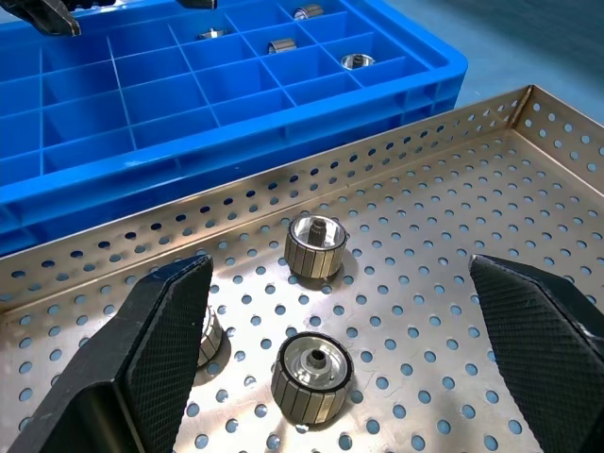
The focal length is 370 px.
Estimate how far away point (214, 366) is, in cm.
19.2
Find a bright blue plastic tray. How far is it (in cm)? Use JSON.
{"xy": [125, 143], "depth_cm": 25.8}
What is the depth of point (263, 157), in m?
0.241
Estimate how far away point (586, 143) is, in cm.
26.2
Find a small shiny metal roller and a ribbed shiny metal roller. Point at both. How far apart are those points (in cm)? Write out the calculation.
Small shiny metal roller: at (277, 46), depth ~ 33.0 cm
Ribbed shiny metal roller: at (311, 384), depth ~ 16.0 cm
Offset in the image plane ~ 23.2 cm
Depth offset = 33.0 - 16.0 = 17.0 cm
Total distance = sqrt(offset in the image plane**2 + depth offset**2) = sqrt(23.2**2 + 17.0**2) = 28.8 cm
